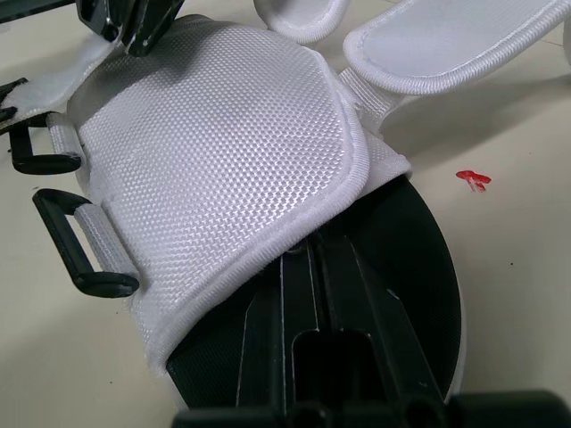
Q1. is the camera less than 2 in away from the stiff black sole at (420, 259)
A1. no

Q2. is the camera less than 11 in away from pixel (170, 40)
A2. yes

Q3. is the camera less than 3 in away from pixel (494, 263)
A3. no

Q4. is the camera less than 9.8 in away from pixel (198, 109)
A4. yes

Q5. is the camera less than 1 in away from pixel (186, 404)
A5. no

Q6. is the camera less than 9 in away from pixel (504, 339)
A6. yes

